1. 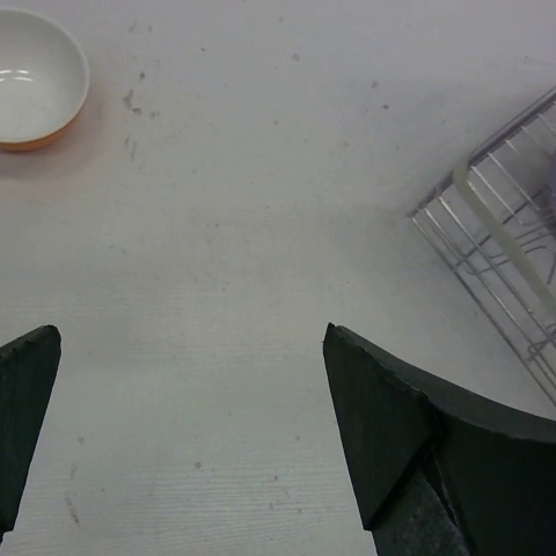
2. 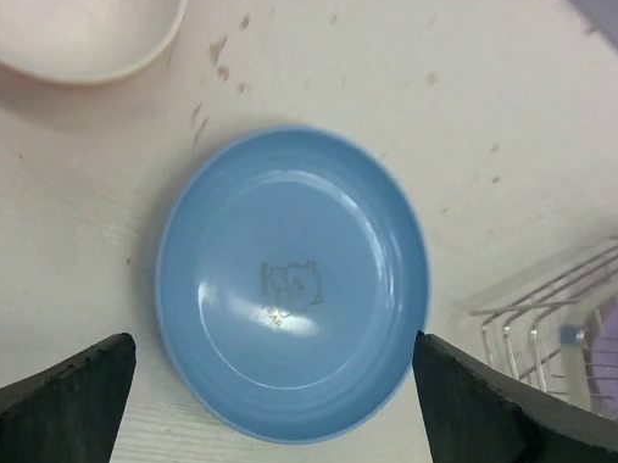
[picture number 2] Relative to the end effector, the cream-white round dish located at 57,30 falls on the left.
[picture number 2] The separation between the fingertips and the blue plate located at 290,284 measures 17.2 cm.
